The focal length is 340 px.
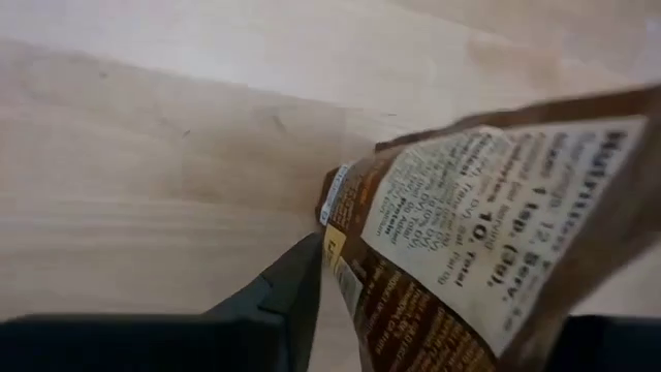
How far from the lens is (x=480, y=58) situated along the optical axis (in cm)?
15.7

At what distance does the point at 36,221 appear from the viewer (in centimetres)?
12.2

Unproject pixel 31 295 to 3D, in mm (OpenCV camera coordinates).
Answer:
(-113, 40, 125)

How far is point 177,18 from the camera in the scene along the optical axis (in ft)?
0.406

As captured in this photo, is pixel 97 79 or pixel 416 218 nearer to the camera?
pixel 416 218

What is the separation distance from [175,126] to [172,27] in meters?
0.037

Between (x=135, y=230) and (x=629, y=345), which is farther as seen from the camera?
(x=135, y=230)

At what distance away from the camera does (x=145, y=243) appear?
13.2 cm

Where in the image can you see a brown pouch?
(485, 248)

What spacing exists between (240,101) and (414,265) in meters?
0.099

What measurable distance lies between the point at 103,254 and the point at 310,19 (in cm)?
12.4

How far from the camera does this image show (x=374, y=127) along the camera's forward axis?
0.149m

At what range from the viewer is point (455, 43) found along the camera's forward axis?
0.500 ft

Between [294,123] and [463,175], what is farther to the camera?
[294,123]

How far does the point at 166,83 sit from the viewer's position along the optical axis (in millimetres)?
126

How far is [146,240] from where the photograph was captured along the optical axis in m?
0.132

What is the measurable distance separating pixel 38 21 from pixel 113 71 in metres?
0.026

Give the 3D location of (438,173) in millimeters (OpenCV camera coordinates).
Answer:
(22, -3, 69)
